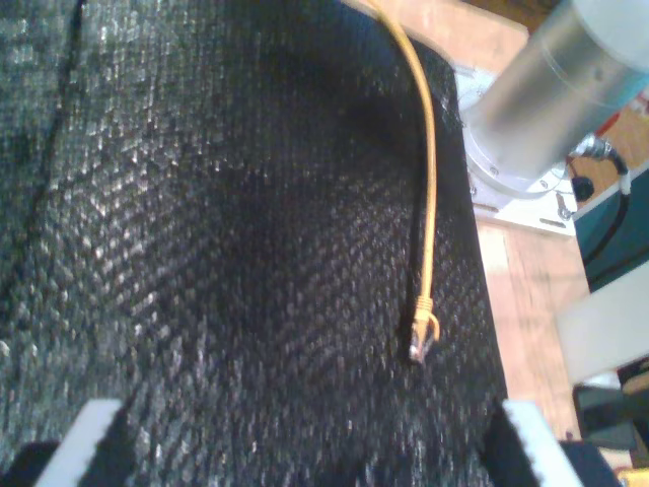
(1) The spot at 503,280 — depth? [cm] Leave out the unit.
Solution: 50.8
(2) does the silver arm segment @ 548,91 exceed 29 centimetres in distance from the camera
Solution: yes
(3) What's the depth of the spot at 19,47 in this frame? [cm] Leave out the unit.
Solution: 35.8
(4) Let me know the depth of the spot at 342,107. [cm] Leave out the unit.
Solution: 44.9
